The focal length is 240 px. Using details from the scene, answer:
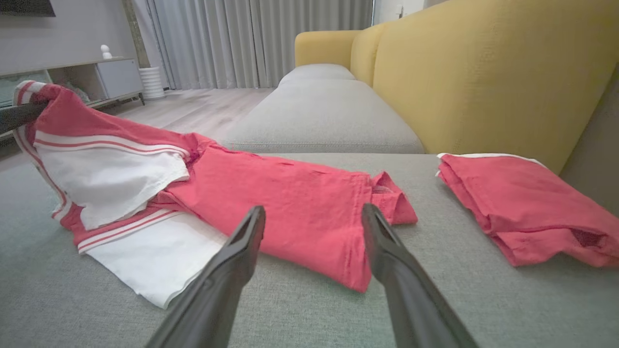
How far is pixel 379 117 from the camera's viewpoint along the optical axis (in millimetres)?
728

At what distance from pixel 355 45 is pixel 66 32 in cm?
263.9

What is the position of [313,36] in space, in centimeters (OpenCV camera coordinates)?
(3.4, -165.7, 247.8)

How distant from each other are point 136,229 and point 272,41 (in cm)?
359.6

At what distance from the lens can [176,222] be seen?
25.7cm

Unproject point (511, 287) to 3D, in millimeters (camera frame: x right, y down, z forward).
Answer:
(168, 79, 193)

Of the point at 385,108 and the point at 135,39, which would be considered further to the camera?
the point at 135,39

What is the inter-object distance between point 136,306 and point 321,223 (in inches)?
6.49

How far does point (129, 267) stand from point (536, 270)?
0.365 metres

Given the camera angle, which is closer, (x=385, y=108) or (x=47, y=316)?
(x=47, y=316)

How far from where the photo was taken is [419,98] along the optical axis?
71.7cm

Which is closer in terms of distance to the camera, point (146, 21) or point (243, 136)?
point (243, 136)

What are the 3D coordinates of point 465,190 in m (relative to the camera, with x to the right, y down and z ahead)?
(0.178, -0.003, 0.270)

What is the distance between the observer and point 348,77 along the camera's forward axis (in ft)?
5.447

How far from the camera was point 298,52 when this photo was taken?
256.7cm

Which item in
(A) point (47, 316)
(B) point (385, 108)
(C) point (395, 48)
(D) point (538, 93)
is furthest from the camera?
(C) point (395, 48)

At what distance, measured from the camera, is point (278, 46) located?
10.462 ft

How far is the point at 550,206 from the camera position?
21.9cm

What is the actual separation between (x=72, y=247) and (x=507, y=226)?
0.427 metres

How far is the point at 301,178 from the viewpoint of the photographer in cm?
25.6

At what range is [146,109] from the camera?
245.7cm

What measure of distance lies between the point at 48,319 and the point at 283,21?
12.128 feet

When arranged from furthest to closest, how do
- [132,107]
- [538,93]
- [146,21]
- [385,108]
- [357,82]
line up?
[146,21] → [132,107] → [357,82] → [385,108] → [538,93]
